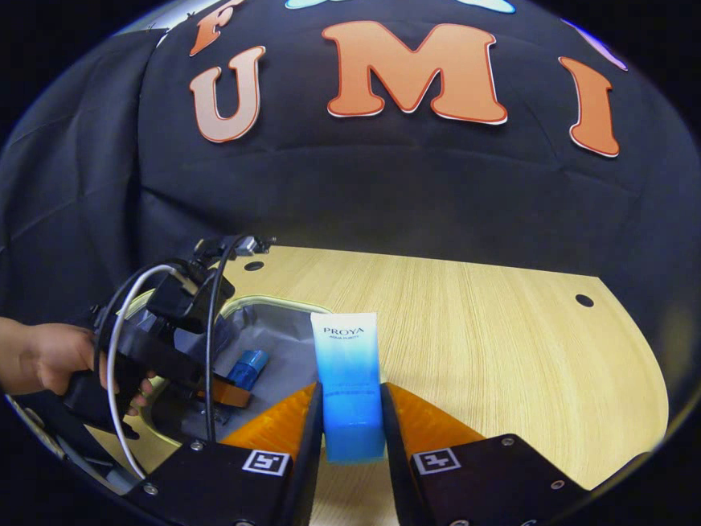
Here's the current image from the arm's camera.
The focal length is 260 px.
Work out how far the suitcase at x=280, y=308 is from the camera's viewpoint.

39.3 centimeters

Check if the table at x=514, y=340 is closer to camera than the blue-and-white tube at x=349, y=372. Write 1 for yes and 0 for no.

0

Quick one: depth of pixel x=510, y=233?

51.1 centimeters

How far does the camera sit from the blue bottle at x=248, y=367?

30.5 centimeters

From the viewpoint of this shot, is pixel x=368, y=253 under 150 centimeters away? Write 1 for yes and 0 for no.

1

For this image, determine the depth of pixel x=289, y=330.

39.9 centimeters

